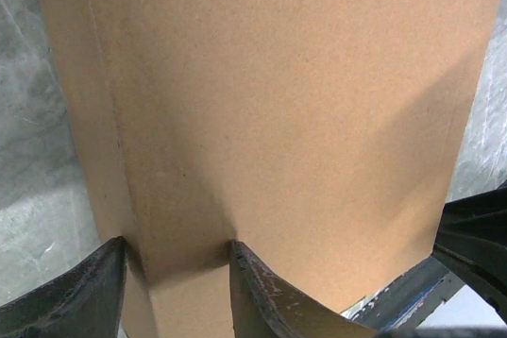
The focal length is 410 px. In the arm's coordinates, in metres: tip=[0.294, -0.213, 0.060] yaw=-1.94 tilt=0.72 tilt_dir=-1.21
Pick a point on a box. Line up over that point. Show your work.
Box: at (269, 89)
Spot straight below the gripper: (177, 247)
Error right in the picture ≈ 0.027 m
Error up in the picture ≈ 0.057 m
Picture right, in the arm's axes = (cos(yaw), sin(yaw)) = (cos(-1.94), sin(-1.94)) = (-0.361, -0.933)
Picture up, in the arm's axes = (-sin(yaw), cos(yaw)) = (0.933, -0.361)
Move = error right × picture right + error up × picture up = 0.027 × (-0.361, -0.933) + 0.057 × (0.933, -0.361) = (0.043, -0.046) m
Target = tip + move = (0.294, -0.213) + (0.043, -0.046) = (0.337, -0.259) m
Distance to move = √(0.043² + (-0.046)²) = 0.063 m
Lined up before the move (within 0.02 m)? 0.063 ≥ 0.02, so no
